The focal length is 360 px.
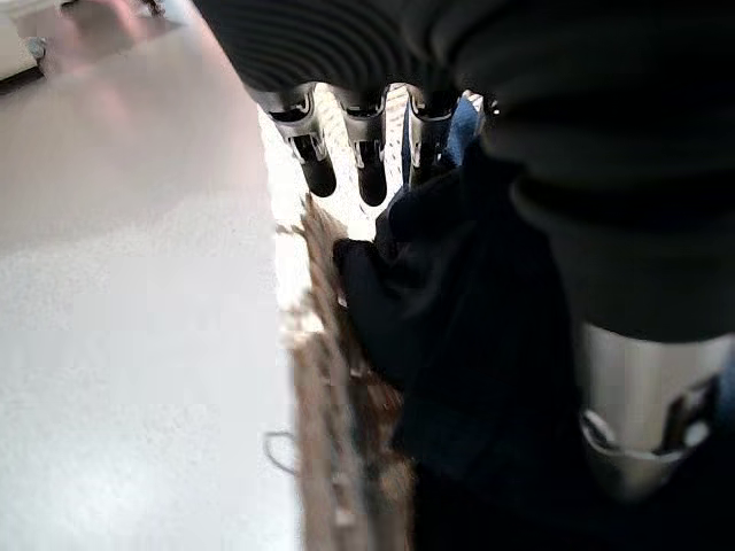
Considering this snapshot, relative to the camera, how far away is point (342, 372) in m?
0.13

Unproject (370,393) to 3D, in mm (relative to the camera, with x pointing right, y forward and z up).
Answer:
(-2, 134, -36)

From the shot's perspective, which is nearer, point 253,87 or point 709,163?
point 709,163

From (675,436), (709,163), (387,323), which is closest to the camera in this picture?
(709,163)

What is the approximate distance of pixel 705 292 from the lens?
0.177 feet

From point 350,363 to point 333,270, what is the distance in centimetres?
4.5

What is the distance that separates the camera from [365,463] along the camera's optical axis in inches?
4.69

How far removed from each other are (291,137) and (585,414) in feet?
0.44

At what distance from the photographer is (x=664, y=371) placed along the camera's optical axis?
64 millimetres

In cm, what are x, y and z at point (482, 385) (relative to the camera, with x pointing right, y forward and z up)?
(2.9, 9.7, -2.4)

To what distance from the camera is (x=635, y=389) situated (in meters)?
0.07

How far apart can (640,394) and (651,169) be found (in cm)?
4.3

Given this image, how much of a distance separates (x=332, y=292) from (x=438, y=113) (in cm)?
8.1

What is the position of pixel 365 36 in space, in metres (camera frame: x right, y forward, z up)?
(-0.002, 0.069, 0.050)

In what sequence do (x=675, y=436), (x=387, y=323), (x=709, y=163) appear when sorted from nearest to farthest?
(x=709, y=163), (x=675, y=436), (x=387, y=323)

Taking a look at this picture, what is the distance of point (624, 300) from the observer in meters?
0.06

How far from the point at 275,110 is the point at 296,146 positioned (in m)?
0.03

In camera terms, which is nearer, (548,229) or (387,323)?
(548,229)

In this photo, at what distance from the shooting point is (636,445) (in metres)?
0.07

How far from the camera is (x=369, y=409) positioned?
0.13 meters

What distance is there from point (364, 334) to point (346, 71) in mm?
89

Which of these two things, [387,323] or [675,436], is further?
[387,323]

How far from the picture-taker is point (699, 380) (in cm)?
6.4
